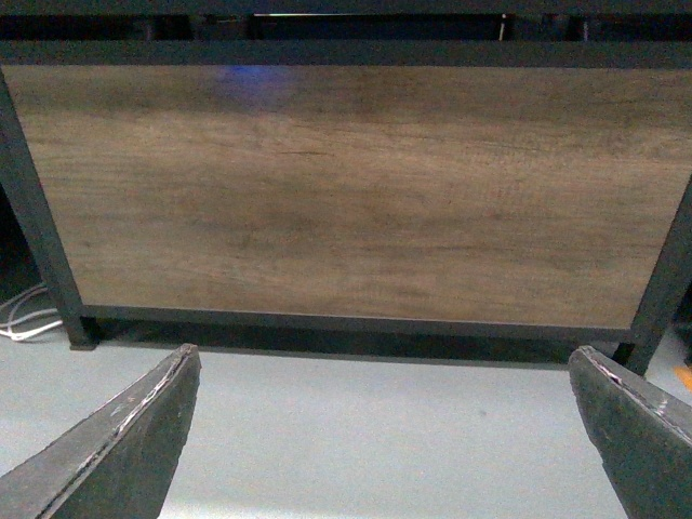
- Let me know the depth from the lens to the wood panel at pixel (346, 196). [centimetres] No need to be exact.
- 62 centimetres.
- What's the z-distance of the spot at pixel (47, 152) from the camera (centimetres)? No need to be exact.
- 62 centimetres.
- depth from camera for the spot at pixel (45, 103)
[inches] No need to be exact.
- 23 inches.
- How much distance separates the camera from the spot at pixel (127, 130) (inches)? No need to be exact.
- 23 inches.
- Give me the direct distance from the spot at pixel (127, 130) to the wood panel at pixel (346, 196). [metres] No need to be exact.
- 0.32 metres.
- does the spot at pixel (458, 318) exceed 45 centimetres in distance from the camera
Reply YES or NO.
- YES.
